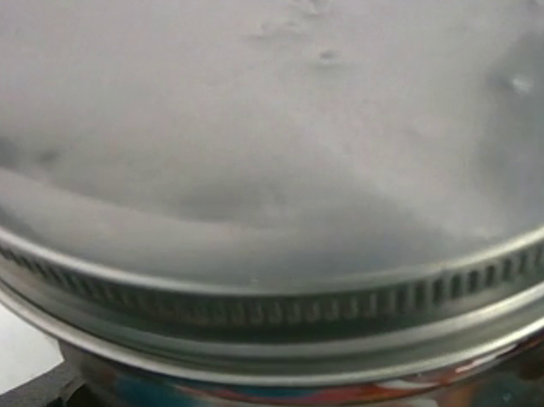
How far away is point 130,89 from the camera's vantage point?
0.057 metres

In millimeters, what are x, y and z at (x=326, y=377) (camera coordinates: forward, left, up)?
(49, -4, -13)

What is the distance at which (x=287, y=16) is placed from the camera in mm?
61

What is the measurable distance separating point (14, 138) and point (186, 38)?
0.055 feet

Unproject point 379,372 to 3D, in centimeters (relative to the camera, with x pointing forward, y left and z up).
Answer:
(4.9, -0.8, -1.3)

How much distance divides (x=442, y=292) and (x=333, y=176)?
0.012 metres

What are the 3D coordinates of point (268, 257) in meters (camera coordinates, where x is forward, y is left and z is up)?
(0.045, 0.000, -0.004)

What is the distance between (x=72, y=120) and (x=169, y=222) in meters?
0.014

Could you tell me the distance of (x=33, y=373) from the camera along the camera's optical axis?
0.477 ft

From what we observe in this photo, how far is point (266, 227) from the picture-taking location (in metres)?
0.047

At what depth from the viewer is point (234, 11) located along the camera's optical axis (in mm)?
62

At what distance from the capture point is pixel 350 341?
4.7 centimetres

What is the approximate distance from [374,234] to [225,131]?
15 millimetres

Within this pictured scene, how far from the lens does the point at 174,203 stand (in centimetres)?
4.9

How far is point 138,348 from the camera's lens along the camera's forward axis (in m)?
0.052

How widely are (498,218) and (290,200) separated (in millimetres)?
15

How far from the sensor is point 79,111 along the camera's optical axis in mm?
55
